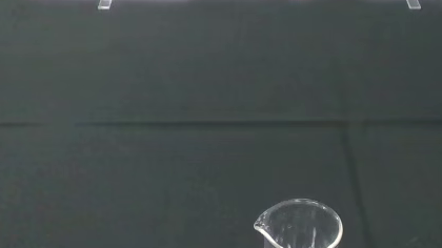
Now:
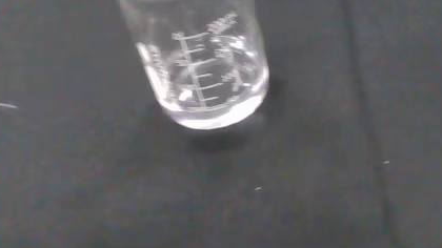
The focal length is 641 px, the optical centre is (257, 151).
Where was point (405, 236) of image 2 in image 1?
out of view
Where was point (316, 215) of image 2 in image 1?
out of view
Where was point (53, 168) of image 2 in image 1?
out of view
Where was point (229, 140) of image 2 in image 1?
out of view
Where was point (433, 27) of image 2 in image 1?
out of view
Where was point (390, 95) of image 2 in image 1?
out of view
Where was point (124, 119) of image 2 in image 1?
out of view
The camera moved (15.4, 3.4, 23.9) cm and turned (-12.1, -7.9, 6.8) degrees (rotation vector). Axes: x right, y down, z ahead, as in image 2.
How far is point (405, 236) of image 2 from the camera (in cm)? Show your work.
Same point in image 1: out of view, so can't triangulate
Depth ~ 29.7 cm
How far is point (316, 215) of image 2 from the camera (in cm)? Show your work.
Same point in image 1: out of view, so can't triangulate
Depth ~ 31.1 cm
